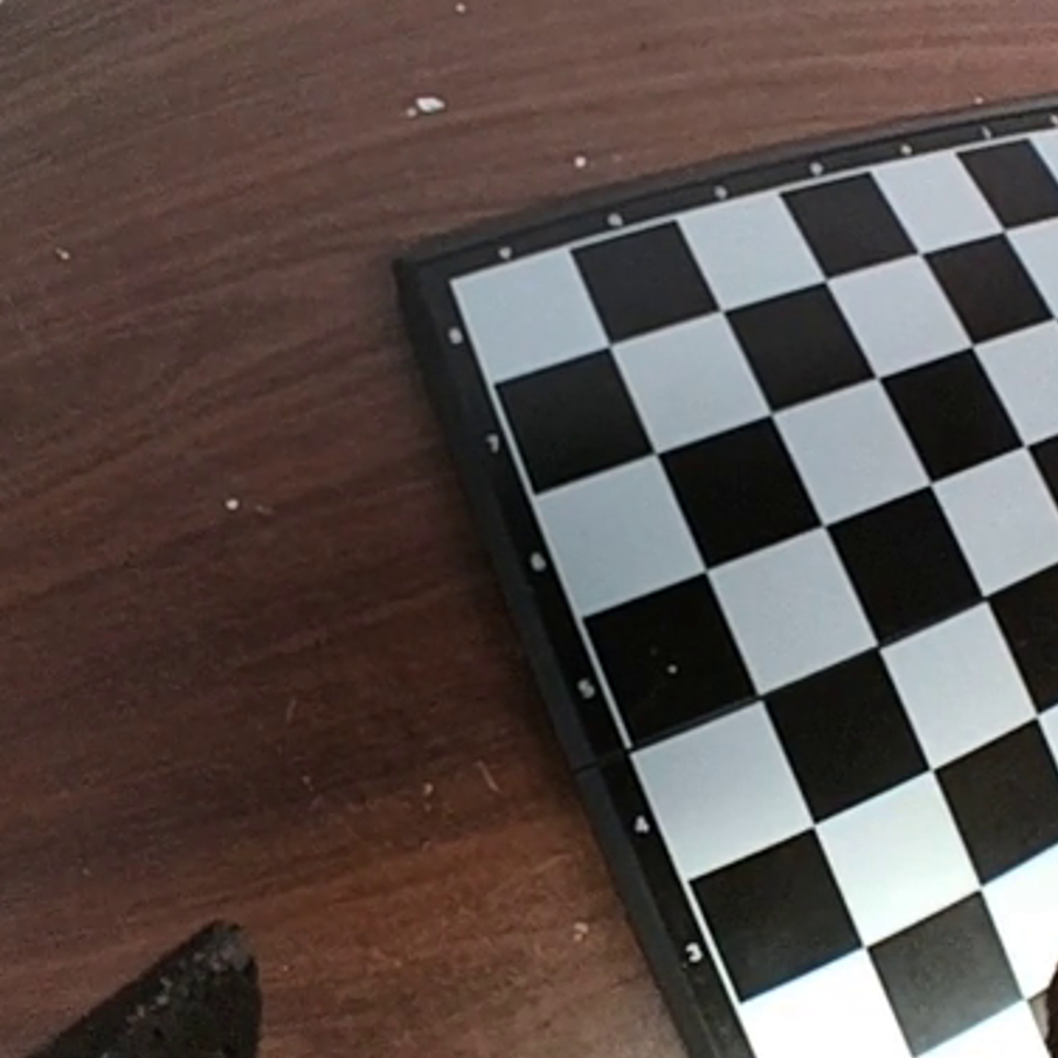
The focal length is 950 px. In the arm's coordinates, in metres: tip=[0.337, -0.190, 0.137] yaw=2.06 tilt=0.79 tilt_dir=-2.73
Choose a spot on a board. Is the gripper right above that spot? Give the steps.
Board: pixel (974, 609)
Spot straight below the gripper: (614, 916)
Offset right in the image ≈ 0.087 m
Offset up in the image ≈ 0.072 m
Image right, in the arm's axes = (cos(yaw), sin(yaw)) = (cos(2.06), sin(2.06)) = (-0.470, 0.883)
Image up, in the arm's axes = (-sin(yaw), cos(yaw)) = (-0.883, -0.470)
Move = offset right × image right + offset up × image up = 0.087 × (-0.470, 0.883) + 0.072 × (-0.883, -0.470) = (-0.104, 0.043) m
Goal = tip + move = (0.337, -0.190) + (-0.104, 0.043) = (0.233, -0.147) m
Distance to move = √((-0.104)² + 0.043²) = 0.113 m
Lined up (within 0.02 m)? 0.113 ≥ 0.02, so no
